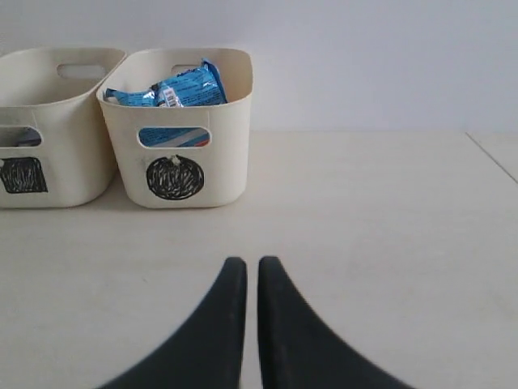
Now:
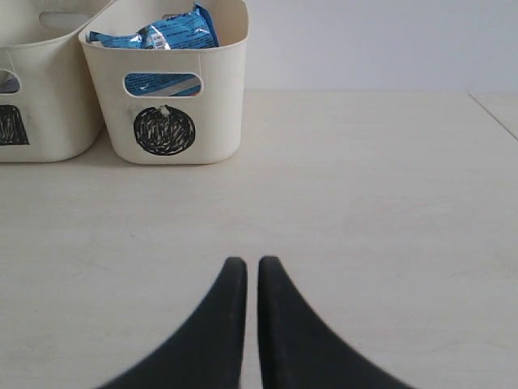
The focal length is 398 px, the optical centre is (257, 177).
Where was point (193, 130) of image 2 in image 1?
[201, 176]
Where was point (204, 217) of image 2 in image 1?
[212, 262]
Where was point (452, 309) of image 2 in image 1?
[450, 353]
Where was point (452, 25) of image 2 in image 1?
[445, 70]
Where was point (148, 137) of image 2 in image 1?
[160, 184]
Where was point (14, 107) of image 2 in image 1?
[36, 159]
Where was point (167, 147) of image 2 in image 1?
[177, 193]
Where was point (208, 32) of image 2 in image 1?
[215, 85]
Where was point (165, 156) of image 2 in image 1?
[175, 201]
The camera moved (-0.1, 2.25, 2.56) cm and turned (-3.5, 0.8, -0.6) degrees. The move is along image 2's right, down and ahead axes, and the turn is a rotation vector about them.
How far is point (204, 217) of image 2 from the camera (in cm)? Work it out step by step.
Same point in image 1: (212, 262)
Lens distortion: small
Without the rotation = (212, 262) rotated by (3.5, -0.8, 0.6) degrees = (206, 236)
Disparity in y = 236 - 217 = 19 px
Pixels from centre = 236 - 177 = 59 px
Depth = (focal length × move down - pixels from centre × move ahead) / disparity = (398 × 2.25 - 59 × 2.56) / 19 = (895.5 - 151.04) / 19 = 744.46 / 19 = 39.2 cm
